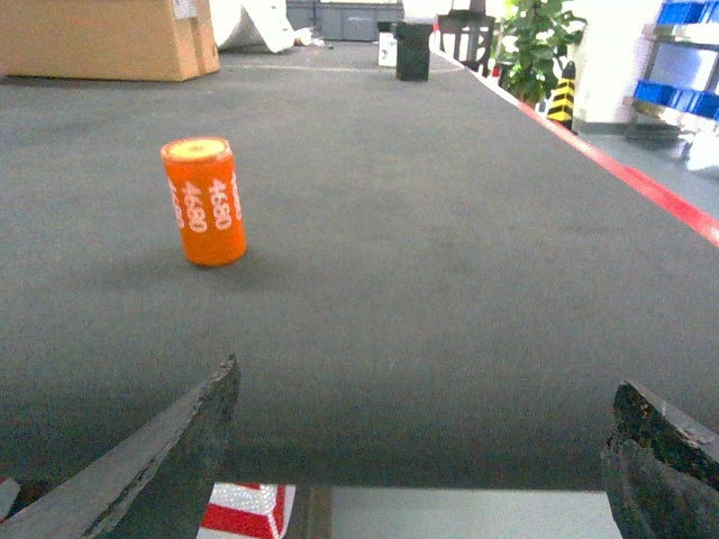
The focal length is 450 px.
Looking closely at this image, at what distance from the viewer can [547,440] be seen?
24.4 centimetres

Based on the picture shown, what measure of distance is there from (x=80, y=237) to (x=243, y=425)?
9.58 inches

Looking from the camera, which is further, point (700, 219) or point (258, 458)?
point (700, 219)

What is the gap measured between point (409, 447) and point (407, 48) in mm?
1153

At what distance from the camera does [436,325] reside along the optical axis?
0.912ft

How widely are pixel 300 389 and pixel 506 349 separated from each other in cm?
12.0

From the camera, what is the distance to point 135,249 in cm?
35.0

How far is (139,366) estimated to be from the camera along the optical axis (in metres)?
0.246

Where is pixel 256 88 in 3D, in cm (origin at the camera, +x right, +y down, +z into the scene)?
(-26.5, -45.3, 106.5)

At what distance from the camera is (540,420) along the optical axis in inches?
9.62

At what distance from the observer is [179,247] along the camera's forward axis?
35.4cm

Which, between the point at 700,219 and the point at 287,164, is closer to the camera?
the point at 700,219

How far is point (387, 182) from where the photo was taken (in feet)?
1.646

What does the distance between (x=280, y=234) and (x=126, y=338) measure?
6.04 inches

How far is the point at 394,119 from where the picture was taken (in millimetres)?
789

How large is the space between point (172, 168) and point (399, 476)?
9.20 inches

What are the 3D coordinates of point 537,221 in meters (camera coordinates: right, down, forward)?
(0.155, -0.053, 0.414)

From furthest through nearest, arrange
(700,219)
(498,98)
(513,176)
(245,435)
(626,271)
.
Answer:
(498,98) → (513,176) → (700,219) → (626,271) → (245,435)

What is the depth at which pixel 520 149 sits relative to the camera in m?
0.636

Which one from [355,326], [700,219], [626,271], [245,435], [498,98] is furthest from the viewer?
[498,98]

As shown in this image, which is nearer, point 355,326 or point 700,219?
point 355,326

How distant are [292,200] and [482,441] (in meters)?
0.295

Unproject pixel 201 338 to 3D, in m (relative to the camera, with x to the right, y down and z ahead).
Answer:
(-0.098, 0.035, 0.265)
